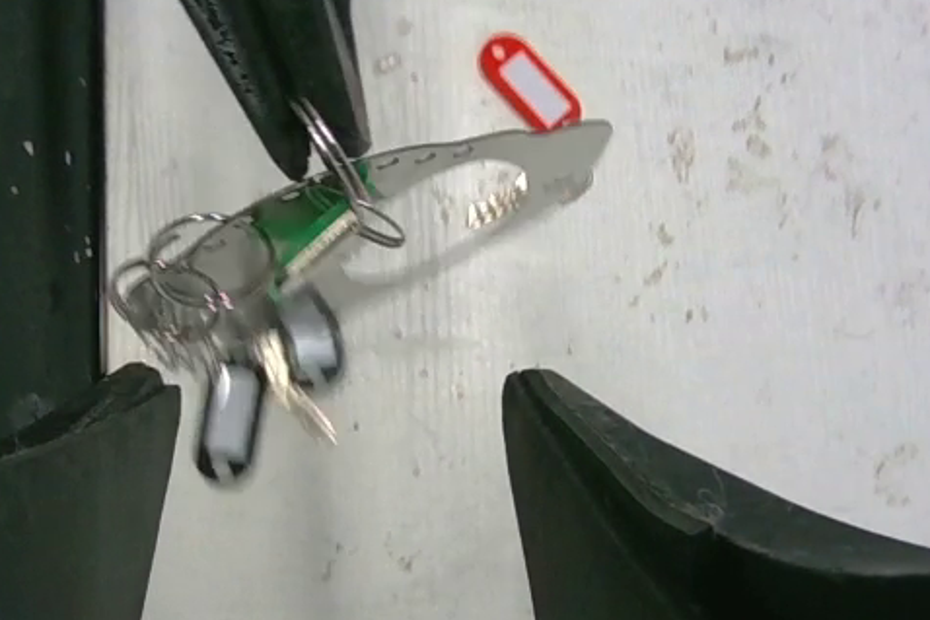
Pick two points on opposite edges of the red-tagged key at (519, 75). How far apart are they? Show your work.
Actual span ~ 4.4 cm
Opposite edges: (489, 42), (564, 123)
Span in pixels = sqrt((564 - 489)**2 + (123 - 42)**2) = 110 px
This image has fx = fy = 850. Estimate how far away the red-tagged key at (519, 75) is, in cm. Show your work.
Distance = focal length * actual span / span in pixels = 850 * 4.4 / 110 = 34.0 cm
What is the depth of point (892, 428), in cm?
33.1
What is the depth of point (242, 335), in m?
0.31
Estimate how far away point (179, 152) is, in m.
0.32
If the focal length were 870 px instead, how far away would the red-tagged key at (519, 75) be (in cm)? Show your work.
Distance = focal length * actual span / span in pixels = 870 * 4.4 / 110 = 34.8 cm
